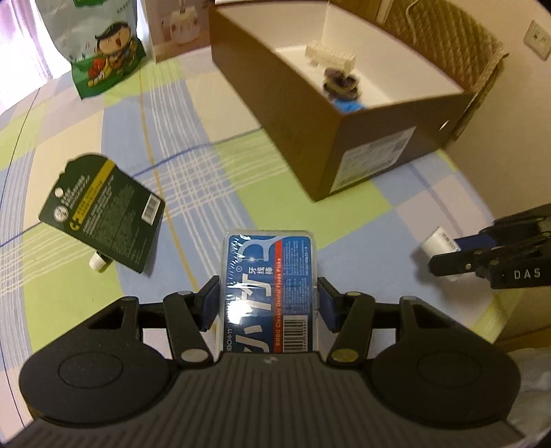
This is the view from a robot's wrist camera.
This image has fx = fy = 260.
Q1. I'm trying to tell which is farther from the camera, the spot at (177, 337) or the spot at (233, 22).
A1. the spot at (233, 22)

Q2. Say which is more distant from the camera: the spot at (102, 317) or the spot at (197, 11).
A2. the spot at (197, 11)

Q3. Compute the depth of the spot at (188, 127) in camera coordinates. A rough figure will do. Write numbers in words.
A3. thirty centimetres

Q4. Say whether the spot at (251, 104) is located less than 20 centimetres from the camera that shot this. Write 1 for yes and 0 for no.
A4. 0

Q5. How far does the spot at (465, 305) lie from the point of view of this shot? A rough figure will do. Write numbers in words.
A5. twenty-one centimetres

